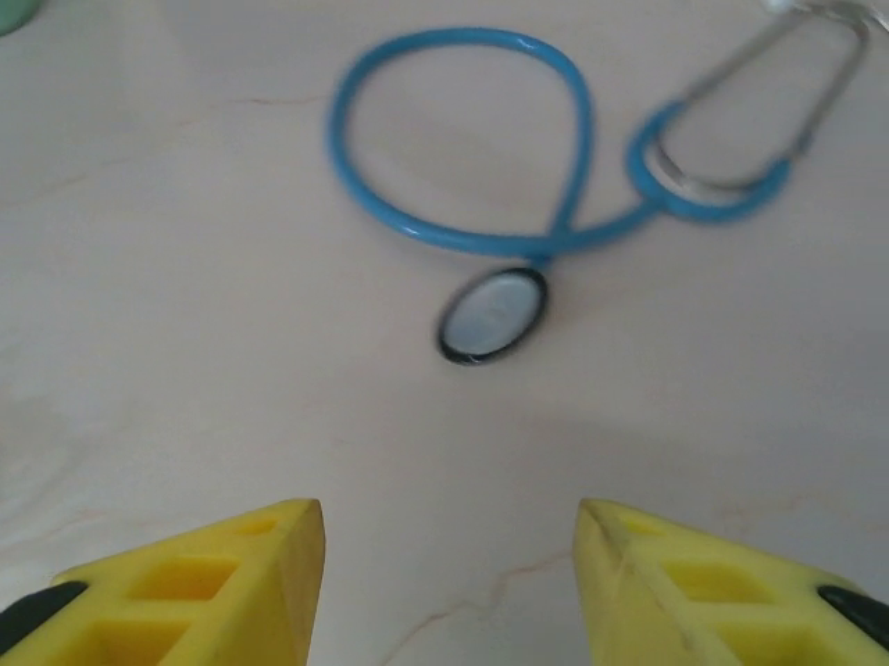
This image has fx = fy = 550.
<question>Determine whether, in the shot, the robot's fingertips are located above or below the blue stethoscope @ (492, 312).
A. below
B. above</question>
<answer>A. below</answer>
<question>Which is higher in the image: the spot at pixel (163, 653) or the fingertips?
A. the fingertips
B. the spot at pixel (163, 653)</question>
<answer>A. the fingertips</answer>
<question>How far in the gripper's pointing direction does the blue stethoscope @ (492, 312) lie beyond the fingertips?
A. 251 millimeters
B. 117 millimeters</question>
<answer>B. 117 millimeters</answer>
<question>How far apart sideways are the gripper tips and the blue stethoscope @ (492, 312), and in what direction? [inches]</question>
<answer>right by 0.6 inches</answer>
